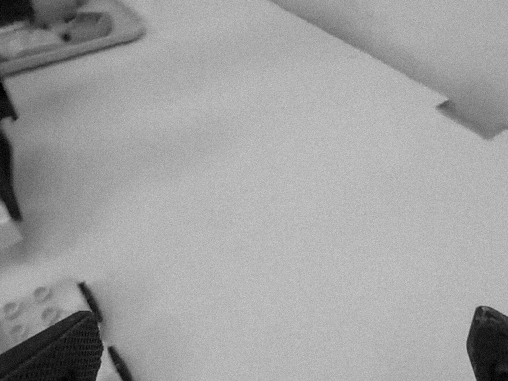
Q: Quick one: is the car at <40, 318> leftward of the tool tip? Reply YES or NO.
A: YES
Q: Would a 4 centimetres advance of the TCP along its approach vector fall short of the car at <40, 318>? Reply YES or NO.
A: YES
